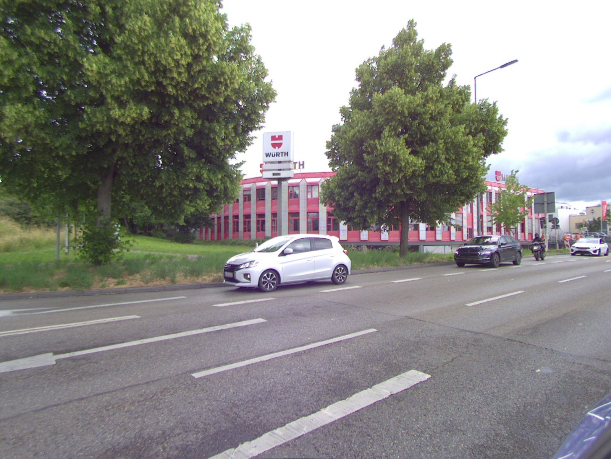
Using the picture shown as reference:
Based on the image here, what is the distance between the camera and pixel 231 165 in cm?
1253

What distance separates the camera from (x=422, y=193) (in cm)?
1801

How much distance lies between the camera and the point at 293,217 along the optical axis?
40789 mm

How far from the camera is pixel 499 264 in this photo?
17.0 m

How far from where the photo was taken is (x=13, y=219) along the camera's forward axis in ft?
105

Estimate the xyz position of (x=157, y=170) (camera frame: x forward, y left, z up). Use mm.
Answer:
(11140, 4410, 1692)

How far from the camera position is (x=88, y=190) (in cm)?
1320

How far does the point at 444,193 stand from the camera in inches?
756

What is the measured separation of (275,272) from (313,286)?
1294mm

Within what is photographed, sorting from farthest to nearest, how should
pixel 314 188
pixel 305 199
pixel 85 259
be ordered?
pixel 314 188 → pixel 305 199 → pixel 85 259

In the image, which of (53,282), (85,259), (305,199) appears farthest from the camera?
(305,199)

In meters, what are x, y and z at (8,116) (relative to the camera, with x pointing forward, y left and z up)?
(8.25, 6.62, 2.42)

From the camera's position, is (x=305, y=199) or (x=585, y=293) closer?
(x=585, y=293)

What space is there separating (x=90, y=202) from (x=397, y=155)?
11827 millimetres

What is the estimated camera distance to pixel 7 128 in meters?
8.37

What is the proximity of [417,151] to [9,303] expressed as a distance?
1673 cm

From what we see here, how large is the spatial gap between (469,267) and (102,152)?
47.5 ft

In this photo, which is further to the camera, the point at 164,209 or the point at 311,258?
the point at 164,209

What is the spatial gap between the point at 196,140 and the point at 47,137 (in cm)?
379

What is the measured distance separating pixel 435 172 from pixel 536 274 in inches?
232

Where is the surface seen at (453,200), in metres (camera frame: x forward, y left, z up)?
(20.89, -8.08, 1.53)

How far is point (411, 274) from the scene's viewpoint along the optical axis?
13.2m

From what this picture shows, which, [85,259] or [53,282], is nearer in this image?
[53,282]
